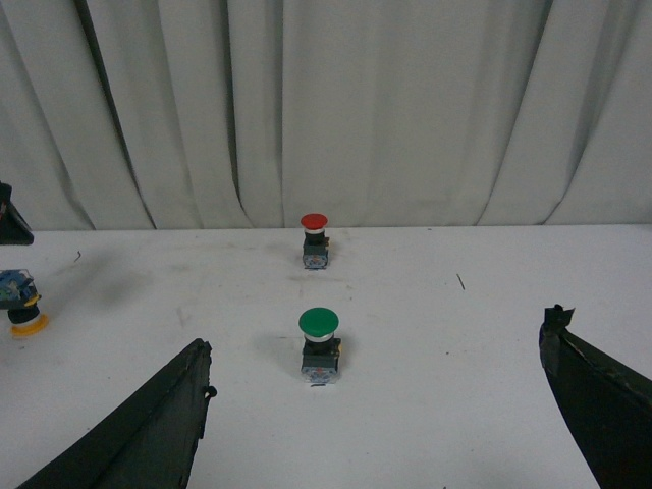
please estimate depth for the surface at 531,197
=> Estimated at 25.8 inches.
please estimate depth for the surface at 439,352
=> Estimated at 17.6 inches.
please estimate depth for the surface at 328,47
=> Estimated at 20.4 inches.
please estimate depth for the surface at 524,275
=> Estimated at 22.6 inches.
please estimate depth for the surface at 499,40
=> Estimated at 20.6 inches.
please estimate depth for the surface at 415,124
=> Estimated at 22.9 inches.
